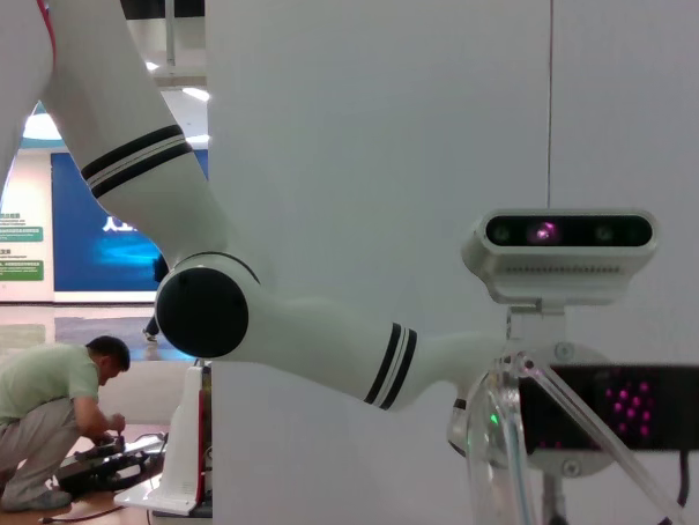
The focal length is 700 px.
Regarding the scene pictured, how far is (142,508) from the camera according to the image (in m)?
2.211

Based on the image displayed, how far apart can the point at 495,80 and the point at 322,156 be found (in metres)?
0.200

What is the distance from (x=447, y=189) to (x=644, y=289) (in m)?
0.227

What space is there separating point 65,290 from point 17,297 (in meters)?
0.557

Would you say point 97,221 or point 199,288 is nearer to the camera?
point 199,288

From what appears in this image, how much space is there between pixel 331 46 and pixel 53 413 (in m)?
2.103

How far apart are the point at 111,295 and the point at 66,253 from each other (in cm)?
46.4

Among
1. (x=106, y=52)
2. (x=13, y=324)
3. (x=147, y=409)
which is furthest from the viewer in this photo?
(x=13, y=324)

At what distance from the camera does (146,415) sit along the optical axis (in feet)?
12.543

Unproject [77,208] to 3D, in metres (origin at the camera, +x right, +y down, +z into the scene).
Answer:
(-1.964, -0.389, 5.094)

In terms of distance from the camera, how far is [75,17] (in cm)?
41.0

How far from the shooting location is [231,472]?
2.702ft

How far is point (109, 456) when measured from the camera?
2.806m

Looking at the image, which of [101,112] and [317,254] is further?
[317,254]

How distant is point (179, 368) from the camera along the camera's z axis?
14.176ft

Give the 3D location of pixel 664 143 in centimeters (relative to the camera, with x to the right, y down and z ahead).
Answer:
(31.8, -12.0, 71.2)

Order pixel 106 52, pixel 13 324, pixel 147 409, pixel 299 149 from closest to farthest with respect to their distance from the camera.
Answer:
pixel 106 52, pixel 299 149, pixel 147 409, pixel 13 324

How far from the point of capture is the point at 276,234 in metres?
0.789

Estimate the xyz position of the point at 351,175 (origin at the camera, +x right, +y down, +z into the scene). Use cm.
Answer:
(0.3, -9.6, 76.9)

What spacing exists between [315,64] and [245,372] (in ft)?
1.175

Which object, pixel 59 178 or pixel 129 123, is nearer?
pixel 129 123

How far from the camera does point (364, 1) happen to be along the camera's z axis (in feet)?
2.476

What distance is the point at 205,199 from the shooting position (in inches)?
18.55
